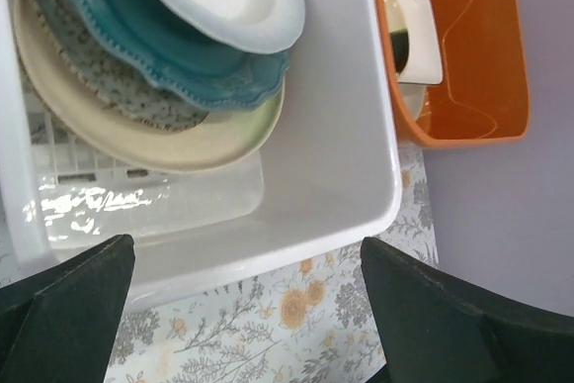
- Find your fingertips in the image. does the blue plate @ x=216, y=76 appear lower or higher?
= Higher.
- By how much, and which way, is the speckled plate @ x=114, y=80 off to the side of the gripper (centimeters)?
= left by 9.2
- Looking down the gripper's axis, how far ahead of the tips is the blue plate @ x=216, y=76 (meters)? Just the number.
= 0.174
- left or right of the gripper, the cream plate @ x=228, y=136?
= left
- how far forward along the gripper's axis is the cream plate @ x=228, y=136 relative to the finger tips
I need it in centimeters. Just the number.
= 15.3
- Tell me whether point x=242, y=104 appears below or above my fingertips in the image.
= Above.
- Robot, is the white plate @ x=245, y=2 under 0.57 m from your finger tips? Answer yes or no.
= Yes.
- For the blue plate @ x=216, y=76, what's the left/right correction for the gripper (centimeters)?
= left by 2.5
